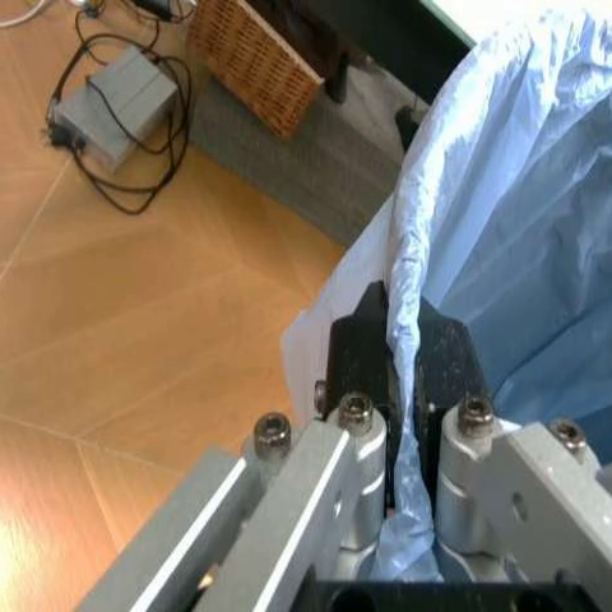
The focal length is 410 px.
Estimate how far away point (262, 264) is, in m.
1.015
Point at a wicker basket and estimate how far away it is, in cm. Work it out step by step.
Position in the image: (251, 60)
Opposite edges: (225, 86), (277, 35)
Apparent size = √((277 − 225)² + (86 − 35)²) = 73 px
Actual size ≈ 17.2 cm
Distance = focal length × actual size / apparent size = 410 × 17.2 / 73 = 96.6 cm
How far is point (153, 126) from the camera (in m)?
0.978
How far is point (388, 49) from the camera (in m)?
0.248
